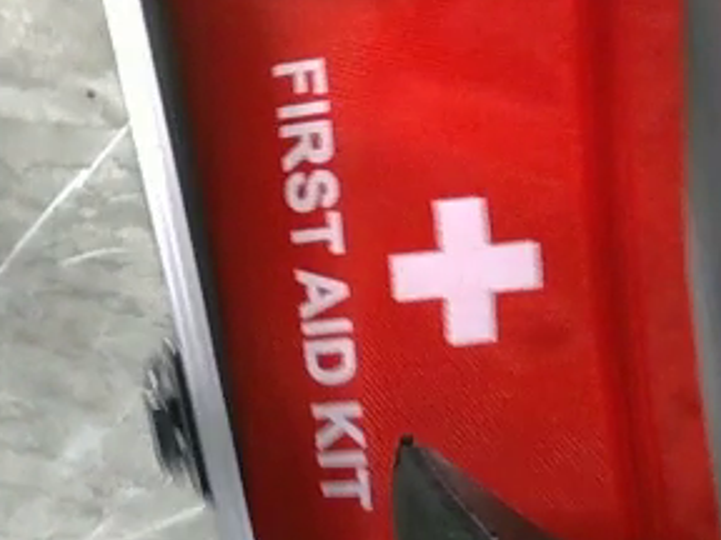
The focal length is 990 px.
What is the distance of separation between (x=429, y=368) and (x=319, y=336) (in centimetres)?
2.9

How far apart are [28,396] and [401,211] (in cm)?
12.0

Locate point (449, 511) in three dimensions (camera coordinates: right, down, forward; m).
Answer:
(0.010, 0.028, 0.113)

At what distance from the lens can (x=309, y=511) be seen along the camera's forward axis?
250 mm

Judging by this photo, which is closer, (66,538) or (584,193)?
(584,193)

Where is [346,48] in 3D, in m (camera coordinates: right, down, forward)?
(-0.004, -0.055, 0.252)

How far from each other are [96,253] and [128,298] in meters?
0.016

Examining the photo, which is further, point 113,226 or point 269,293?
point 113,226

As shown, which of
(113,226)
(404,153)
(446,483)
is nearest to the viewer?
(446,483)

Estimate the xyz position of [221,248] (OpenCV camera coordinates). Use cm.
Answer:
(-3.7, -0.6, 25.7)

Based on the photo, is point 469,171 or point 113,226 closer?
point 469,171

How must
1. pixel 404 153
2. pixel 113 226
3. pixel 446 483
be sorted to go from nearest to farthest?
pixel 446 483
pixel 404 153
pixel 113 226

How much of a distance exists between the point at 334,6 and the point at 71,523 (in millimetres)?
163

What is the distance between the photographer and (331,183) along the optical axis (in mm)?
251

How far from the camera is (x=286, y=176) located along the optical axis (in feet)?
0.826

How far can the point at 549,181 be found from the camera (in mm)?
256

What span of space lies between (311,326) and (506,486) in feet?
0.211

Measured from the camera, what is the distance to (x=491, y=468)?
253 millimetres

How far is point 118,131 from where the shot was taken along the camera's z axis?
277mm

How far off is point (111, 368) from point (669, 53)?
17.1cm

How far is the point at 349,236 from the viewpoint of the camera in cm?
25.0

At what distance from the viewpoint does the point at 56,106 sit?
273 millimetres

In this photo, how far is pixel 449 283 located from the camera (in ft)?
0.829
